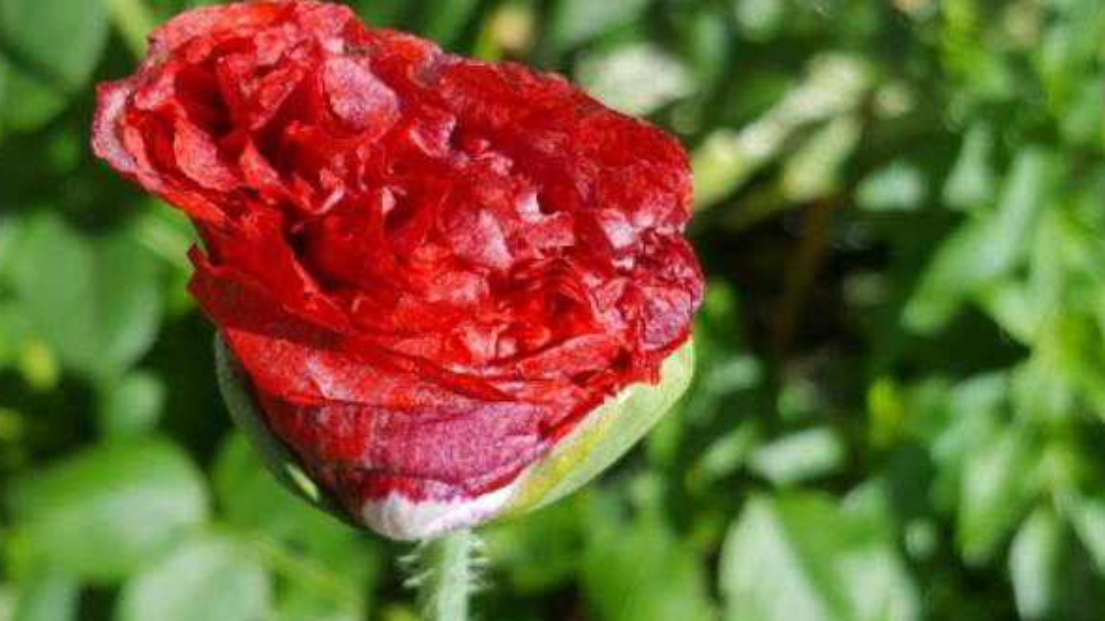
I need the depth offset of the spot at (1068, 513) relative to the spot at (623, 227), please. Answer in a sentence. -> The additional distance from the camera to the spot at (1068, 513), beyond the spot at (623, 227), is 5.4in.
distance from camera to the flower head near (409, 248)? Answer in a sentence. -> From where the picture was taken, the flower head near (409, 248) is about 8.6in away.
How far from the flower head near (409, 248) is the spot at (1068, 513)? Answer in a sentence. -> Measured point to point, the spot at (1068, 513) and the flower head near (409, 248) are 6.8in apart.
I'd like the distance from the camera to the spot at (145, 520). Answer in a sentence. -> The z-distance from the camera to the spot at (145, 520) is 13.9in.
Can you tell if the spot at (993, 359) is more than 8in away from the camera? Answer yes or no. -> yes
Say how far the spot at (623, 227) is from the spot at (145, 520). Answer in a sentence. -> The vector from the spot at (623, 227) to the spot at (145, 520) has a length of 6.0in.
